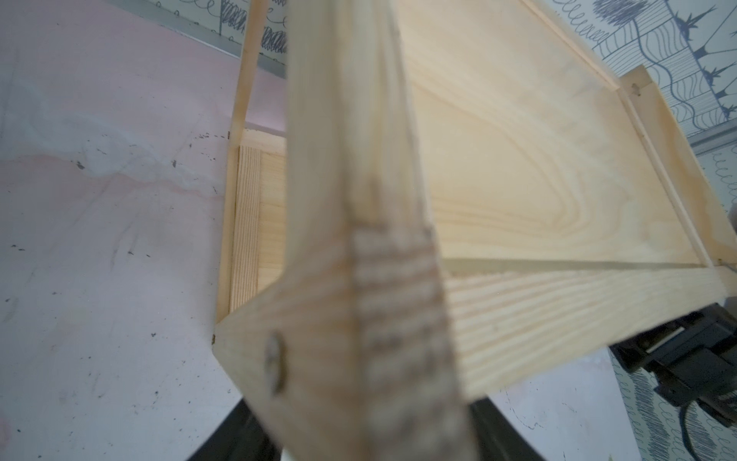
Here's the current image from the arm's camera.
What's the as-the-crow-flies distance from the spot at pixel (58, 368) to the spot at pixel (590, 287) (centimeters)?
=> 27.8
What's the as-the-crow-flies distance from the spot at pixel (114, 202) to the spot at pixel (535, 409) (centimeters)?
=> 52.5
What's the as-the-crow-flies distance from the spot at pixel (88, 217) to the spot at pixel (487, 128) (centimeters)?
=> 26.3
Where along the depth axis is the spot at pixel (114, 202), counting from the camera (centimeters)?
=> 19.6
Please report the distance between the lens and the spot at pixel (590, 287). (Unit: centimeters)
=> 8.2
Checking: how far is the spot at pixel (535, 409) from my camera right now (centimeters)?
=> 35.9
